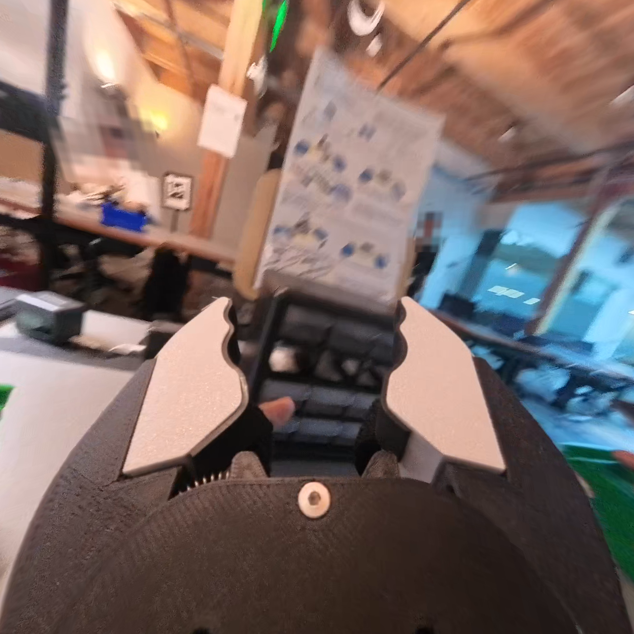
distance from the surface at x=597, y=610 to the surface at x=496, y=340 is roughly 2.8 m
The depth of the surface at x=583, y=407 is 3.5 m.
In the real scene, the surface at x=620, y=268 and the surface at x=583, y=407 are separated by 2.8 m, point to point.
Seen from the camera, of the surface at x=496, y=340 and the surface at x=597, y=610 the further one is the surface at x=496, y=340.
A string stretched from the surface at x=538, y=503 to the surface at x=367, y=69 would measure 4.8 m.
Given the surface at x=367, y=69 and the surface at x=321, y=120, the farther one from the lens is the surface at x=367, y=69.
